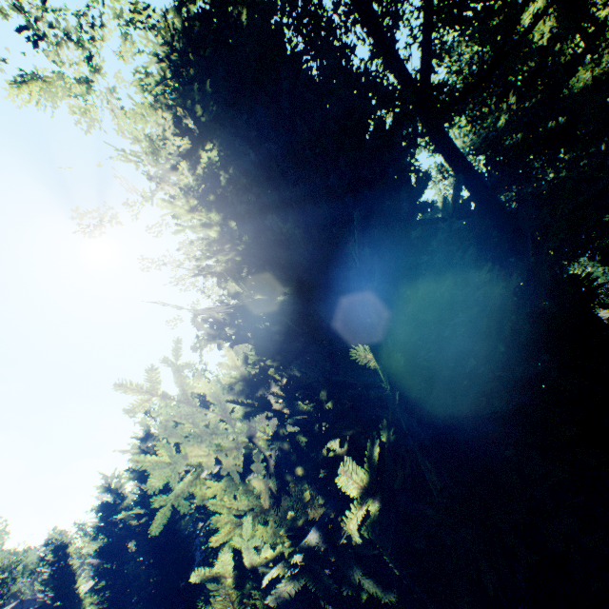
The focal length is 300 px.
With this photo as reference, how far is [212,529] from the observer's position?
55.3 feet

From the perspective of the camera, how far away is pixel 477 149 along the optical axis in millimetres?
24688

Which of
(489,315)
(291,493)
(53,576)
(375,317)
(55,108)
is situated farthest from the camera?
(53,576)

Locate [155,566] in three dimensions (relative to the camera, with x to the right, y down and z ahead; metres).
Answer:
(-8.71, 15.34, 17.81)

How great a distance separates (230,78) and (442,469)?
23.7 ft

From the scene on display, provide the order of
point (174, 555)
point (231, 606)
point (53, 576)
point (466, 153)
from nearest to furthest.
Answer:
point (231, 606), point (174, 555), point (466, 153), point (53, 576)

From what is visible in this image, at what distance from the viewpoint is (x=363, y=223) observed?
667 centimetres

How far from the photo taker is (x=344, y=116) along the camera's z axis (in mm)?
5688

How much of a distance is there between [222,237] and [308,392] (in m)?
3.99

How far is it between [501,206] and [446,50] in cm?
482

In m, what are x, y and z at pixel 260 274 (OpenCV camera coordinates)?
(-1.03, -0.70, 7.12)

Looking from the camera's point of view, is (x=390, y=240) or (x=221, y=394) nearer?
(x=221, y=394)

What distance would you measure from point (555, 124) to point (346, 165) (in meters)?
25.2

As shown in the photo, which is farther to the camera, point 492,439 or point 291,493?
point 291,493

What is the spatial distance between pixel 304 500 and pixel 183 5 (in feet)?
33.3

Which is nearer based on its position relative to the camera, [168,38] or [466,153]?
[168,38]

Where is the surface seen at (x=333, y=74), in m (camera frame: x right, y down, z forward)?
(0.61, -4.79, 6.35)

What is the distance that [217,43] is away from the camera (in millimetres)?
6418

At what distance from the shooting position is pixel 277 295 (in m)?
7.15

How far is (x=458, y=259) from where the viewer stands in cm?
491

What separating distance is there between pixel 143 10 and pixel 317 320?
6.55m

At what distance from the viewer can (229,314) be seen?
7.71 metres

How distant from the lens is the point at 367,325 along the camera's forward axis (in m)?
5.55
